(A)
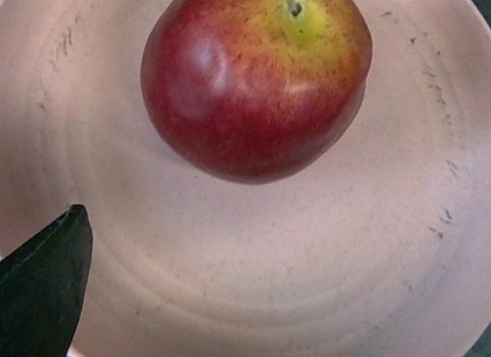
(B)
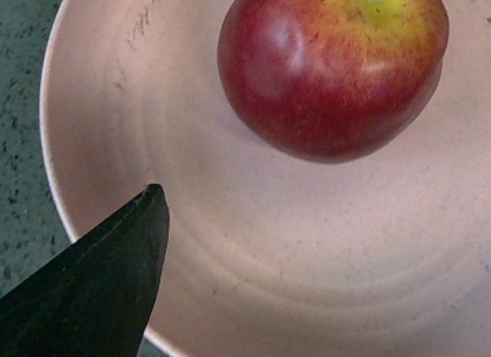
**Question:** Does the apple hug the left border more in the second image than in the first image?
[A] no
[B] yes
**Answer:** [A]

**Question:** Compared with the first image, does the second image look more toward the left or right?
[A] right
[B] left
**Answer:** [B]

